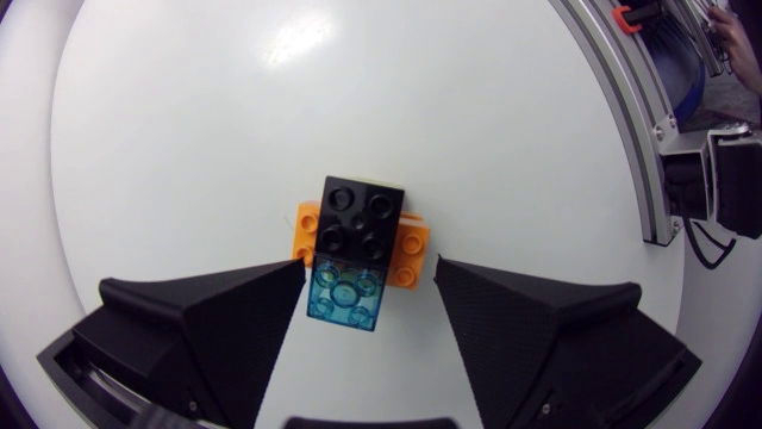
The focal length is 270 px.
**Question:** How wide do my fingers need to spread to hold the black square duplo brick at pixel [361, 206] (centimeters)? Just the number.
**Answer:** 3.1

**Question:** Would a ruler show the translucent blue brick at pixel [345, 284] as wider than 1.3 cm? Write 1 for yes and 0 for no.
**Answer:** 1

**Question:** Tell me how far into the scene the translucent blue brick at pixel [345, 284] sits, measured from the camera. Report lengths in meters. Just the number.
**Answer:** 0.107

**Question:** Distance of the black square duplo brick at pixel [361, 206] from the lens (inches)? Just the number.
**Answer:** 4.2

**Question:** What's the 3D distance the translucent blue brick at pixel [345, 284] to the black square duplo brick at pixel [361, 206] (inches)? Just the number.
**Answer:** 1.3

